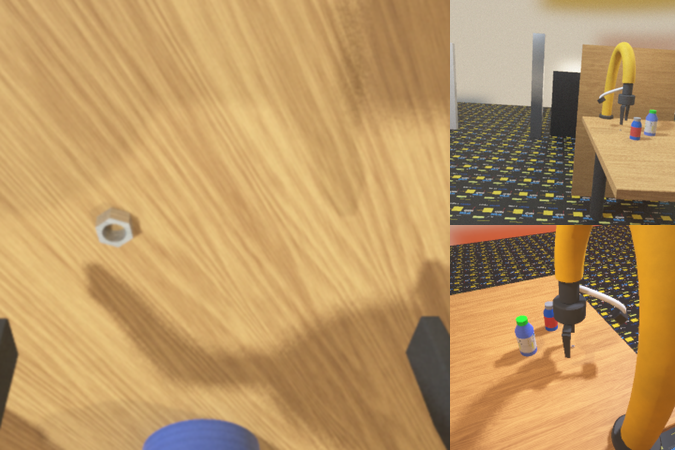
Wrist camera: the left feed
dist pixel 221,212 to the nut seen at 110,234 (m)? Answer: 0.033m.
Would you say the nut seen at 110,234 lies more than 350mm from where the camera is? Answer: No.
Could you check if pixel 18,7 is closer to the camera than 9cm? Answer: No.
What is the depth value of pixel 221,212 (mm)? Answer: 165mm.
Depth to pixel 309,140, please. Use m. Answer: 0.152m.
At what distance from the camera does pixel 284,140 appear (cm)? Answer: 15.1cm.
